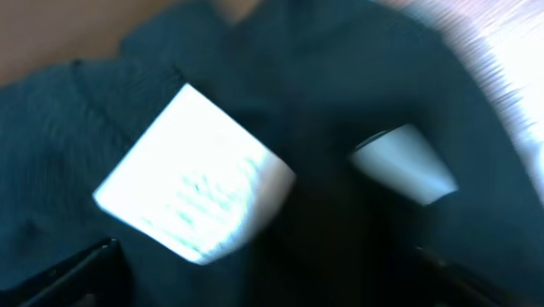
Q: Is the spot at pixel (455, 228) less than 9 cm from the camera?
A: no
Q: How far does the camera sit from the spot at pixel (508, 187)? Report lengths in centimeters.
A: 12
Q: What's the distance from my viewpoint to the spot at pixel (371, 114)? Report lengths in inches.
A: 5
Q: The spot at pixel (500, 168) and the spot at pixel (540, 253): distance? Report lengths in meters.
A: 0.03
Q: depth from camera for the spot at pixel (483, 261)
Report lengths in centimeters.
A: 11
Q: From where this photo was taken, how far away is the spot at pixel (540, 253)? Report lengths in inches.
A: 4
